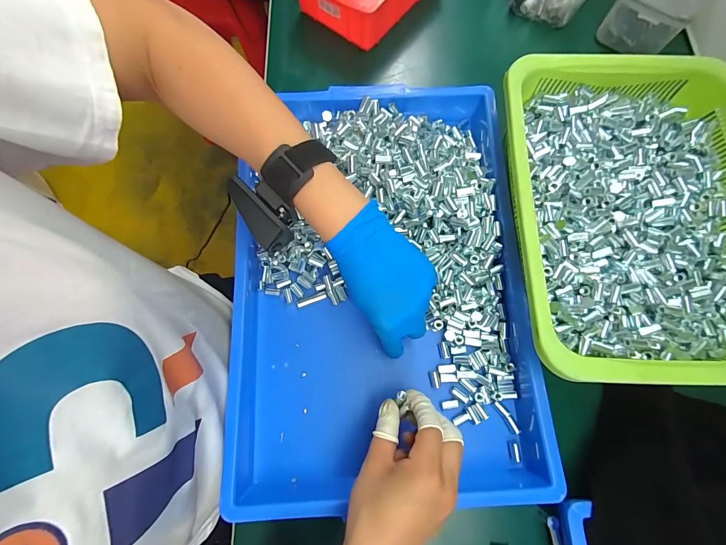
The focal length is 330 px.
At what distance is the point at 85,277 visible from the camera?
19.0 centimetres

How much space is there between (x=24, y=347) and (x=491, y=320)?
350mm

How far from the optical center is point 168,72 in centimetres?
24.4

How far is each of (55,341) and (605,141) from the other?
1.569 ft

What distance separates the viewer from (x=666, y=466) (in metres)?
0.310

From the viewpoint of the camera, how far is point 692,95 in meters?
0.359

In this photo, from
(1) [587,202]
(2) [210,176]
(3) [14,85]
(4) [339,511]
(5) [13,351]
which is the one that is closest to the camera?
(5) [13,351]

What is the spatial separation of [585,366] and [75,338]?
342 millimetres

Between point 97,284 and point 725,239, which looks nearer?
point 97,284

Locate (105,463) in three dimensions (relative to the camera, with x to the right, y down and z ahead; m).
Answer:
(-0.141, 0.104, 0.182)

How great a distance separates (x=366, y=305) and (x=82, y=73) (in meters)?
0.240

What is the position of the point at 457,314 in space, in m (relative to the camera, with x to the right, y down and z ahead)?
(0.097, 0.044, 0.348)

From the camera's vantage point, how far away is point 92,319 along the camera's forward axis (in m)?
0.185

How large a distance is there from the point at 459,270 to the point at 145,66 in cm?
31.7

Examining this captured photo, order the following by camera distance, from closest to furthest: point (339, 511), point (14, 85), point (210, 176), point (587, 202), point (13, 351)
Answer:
point (13, 351) < point (14, 85) < point (339, 511) < point (587, 202) < point (210, 176)

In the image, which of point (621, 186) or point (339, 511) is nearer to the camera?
point (339, 511)

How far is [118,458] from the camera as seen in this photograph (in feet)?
0.616

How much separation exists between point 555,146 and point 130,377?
0.414m

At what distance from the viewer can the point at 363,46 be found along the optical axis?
1.477 feet

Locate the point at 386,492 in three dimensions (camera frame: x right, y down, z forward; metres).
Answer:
(0.016, 0.149, 0.226)

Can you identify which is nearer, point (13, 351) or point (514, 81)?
point (13, 351)

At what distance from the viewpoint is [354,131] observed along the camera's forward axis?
358 millimetres

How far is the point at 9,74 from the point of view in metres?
0.177
